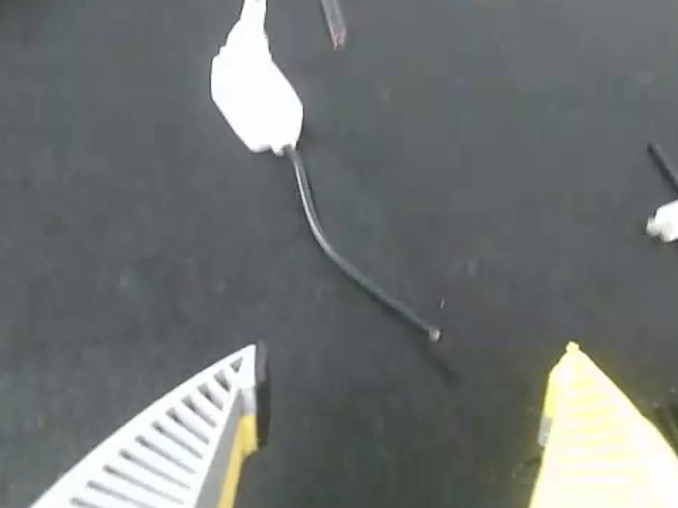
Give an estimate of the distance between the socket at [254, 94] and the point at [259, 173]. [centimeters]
4 cm
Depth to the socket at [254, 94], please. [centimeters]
31 cm
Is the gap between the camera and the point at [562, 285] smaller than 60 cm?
Yes
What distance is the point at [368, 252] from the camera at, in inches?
11 in
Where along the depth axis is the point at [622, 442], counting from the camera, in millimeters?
97 mm
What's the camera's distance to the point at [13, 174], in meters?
0.27 m
